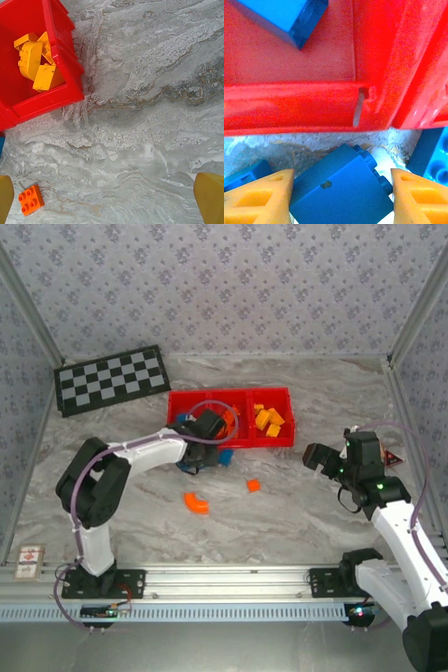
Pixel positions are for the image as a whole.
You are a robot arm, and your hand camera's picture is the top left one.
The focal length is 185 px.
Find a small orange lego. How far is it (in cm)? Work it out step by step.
Pixel: (30, 199)
Edge pixels: (25, 189), (36, 210)
Size in the image = sqrt((36 - 25)^2 + (210 - 189)^2) = 24 px
Actual size: about 3.2 cm
Depth = focal length * actual size / size in the image = 185 * 3.2 / 24 = 24.7 cm
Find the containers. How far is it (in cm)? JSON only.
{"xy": [44, 106], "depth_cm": 25.6}
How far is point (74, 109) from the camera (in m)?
0.278
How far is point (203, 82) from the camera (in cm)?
21.6
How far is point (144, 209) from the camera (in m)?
0.210
